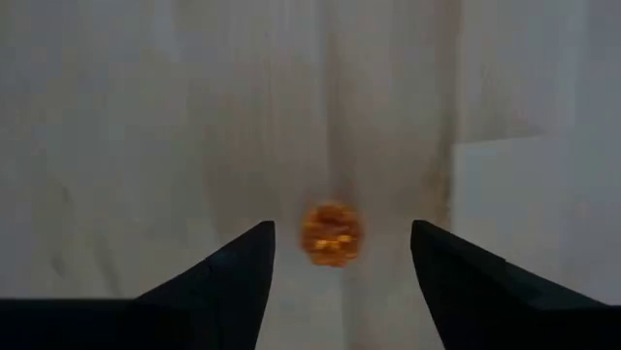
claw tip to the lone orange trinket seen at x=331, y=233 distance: 0.7 cm
